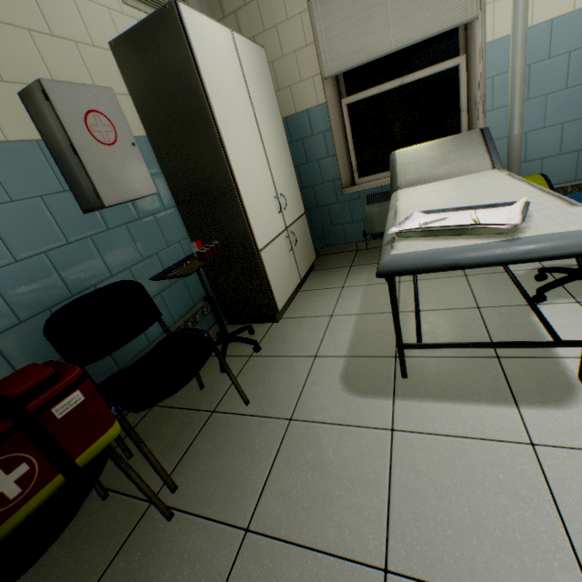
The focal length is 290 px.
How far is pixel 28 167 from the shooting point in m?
1.41

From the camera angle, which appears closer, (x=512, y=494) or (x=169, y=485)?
(x=512, y=494)

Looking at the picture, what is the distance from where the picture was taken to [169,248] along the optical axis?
2162 mm

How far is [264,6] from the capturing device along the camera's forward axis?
108 inches

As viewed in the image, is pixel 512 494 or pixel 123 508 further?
pixel 123 508

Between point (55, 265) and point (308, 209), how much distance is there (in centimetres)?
263

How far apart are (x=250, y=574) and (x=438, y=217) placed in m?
1.62

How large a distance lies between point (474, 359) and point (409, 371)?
333 millimetres

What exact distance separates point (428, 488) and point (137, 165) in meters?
2.16

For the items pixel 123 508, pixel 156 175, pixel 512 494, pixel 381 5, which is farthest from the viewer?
pixel 381 5

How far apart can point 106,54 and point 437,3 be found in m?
2.53

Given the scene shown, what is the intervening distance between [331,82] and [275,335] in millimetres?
2514

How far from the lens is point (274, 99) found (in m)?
2.67

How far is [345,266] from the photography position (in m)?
3.18

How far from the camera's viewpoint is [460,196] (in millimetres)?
1701

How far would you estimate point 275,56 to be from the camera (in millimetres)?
2904

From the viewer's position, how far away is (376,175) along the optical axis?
321 cm

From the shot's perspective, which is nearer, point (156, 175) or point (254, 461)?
point (254, 461)

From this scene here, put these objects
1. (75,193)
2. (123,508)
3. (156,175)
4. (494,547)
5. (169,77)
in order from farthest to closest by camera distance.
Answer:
(156,175) > (169,77) > (75,193) > (123,508) > (494,547)

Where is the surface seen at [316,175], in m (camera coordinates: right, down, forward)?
(0.29, -1.31, 3.31)

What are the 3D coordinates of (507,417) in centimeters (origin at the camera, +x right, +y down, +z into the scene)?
(90, 53, 121)

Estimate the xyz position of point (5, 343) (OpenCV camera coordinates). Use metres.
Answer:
(-1.25, 0.23, 1.28)

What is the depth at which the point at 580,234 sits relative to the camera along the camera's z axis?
3.09 feet
